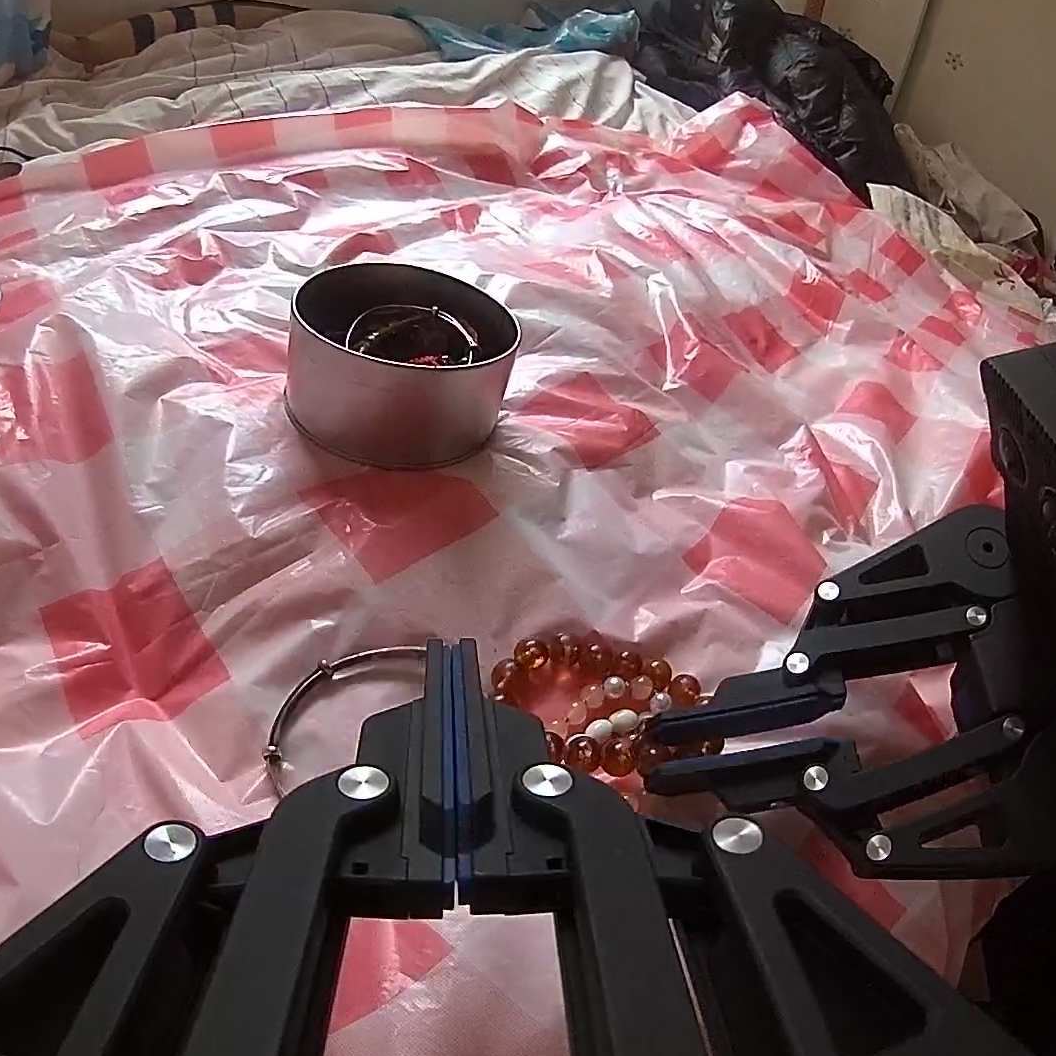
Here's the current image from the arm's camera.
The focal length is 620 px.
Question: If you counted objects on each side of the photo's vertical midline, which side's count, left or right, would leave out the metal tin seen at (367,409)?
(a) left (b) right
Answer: (b)

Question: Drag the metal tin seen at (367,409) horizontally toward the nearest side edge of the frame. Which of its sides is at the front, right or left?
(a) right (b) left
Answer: (b)

